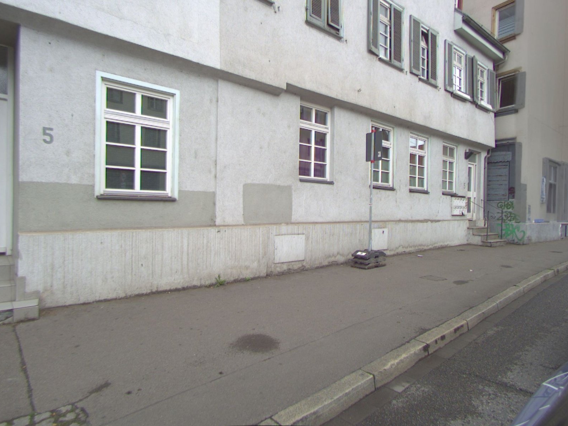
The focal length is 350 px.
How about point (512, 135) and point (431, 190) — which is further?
point (512, 135)

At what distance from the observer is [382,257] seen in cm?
797

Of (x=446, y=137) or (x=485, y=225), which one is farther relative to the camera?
(x=485, y=225)

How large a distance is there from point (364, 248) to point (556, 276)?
4.12 metres

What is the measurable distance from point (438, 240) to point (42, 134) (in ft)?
35.0

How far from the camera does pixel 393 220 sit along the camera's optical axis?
31.3 feet

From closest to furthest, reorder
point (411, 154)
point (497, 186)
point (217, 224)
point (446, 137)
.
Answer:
point (217, 224) → point (411, 154) → point (446, 137) → point (497, 186)

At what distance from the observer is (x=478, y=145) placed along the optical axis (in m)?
13.3

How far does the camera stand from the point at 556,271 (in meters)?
8.16

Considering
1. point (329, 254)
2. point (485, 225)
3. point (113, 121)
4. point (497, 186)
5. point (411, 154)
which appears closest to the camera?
point (113, 121)

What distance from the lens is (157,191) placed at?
546 cm

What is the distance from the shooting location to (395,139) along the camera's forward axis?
9820mm

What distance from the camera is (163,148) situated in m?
5.49

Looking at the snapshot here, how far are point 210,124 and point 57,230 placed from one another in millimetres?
2795

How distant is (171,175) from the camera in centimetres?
558

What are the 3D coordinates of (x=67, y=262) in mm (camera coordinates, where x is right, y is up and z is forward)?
(-2775, -614, 4415)

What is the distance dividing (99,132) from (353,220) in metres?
5.72

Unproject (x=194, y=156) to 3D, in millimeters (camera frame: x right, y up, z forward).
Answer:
(-1486, 899, 5752)

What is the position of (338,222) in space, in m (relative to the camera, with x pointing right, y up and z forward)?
(1.21, -0.21, 7.99)

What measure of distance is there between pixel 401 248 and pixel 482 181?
631 cm

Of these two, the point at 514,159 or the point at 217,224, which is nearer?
the point at 217,224

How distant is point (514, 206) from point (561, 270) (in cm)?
603

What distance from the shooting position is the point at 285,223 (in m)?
6.98
